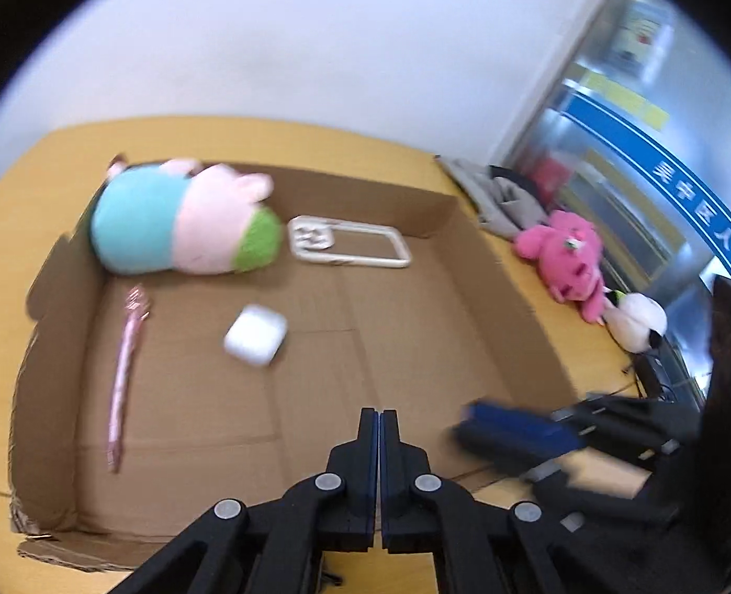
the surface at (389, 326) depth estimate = 33.6 centimetres
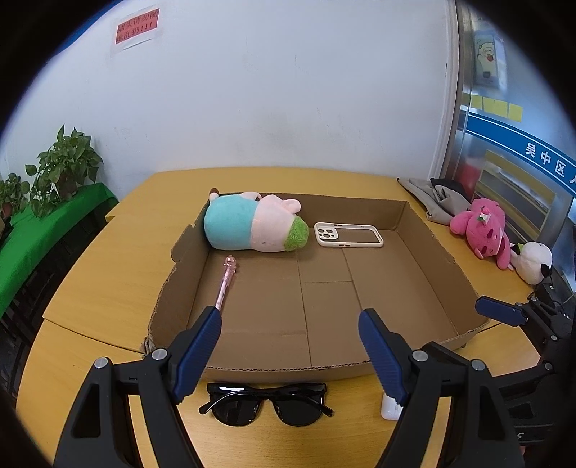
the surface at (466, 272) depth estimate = 40.9 centimetres
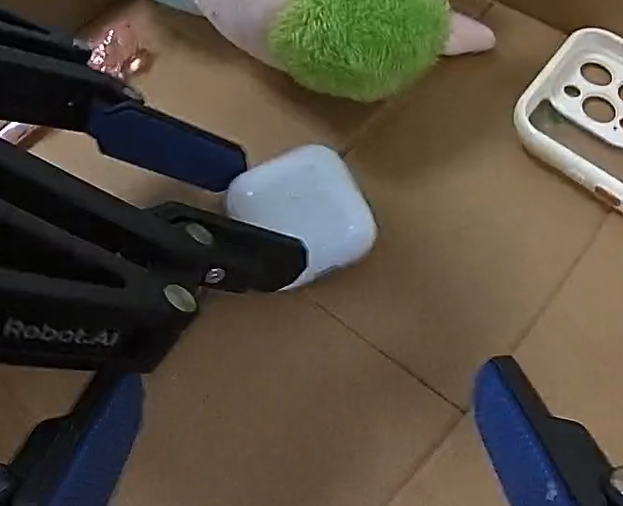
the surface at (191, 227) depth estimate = 13.4 centimetres
